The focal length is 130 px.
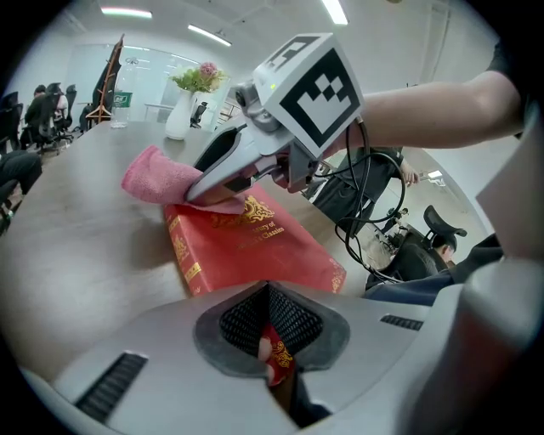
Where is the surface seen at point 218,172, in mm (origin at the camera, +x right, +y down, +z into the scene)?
(-46, -41, 109)

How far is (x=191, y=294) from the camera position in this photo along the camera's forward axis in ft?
0.355

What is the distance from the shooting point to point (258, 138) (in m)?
0.093

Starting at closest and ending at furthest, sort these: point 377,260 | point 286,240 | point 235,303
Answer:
1. point 235,303
2. point 286,240
3. point 377,260

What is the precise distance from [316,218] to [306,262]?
0.300 meters

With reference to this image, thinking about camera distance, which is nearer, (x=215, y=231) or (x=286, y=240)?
(x=215, y=231)

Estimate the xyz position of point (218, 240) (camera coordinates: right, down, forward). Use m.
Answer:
(-0.052, 0.024, 0.124)

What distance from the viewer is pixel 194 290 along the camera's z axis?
0.294 ft

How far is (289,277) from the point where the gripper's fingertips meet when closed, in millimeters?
25

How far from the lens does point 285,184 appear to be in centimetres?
16.7

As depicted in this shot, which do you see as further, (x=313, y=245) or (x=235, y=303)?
(x=313, y=245)

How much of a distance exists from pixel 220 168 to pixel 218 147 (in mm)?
54

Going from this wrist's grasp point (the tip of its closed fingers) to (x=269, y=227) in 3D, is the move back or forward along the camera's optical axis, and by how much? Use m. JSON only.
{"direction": "forward", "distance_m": 0.069}

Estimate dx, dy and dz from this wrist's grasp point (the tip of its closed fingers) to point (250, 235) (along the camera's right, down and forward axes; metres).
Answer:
(-0.030, -0.031, 0.042)

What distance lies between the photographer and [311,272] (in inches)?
5.73

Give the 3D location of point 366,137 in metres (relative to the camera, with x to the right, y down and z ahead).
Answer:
(0.118, -0.097, 0.117)

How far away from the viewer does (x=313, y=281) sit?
0.135 meters

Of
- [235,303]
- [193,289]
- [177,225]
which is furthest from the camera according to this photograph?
[177,225]

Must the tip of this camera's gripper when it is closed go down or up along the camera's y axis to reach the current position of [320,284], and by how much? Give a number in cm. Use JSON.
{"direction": "down", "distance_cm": 2.6}

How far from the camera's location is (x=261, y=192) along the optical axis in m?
0.251

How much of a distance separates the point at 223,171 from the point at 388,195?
16.785 ft

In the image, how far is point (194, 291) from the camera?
0.089 m

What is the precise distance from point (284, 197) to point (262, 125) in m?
0.355

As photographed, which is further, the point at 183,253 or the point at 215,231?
the point at 215,231

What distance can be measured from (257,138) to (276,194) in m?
0.336

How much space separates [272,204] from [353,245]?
0.368 meters

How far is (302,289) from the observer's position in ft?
0.294
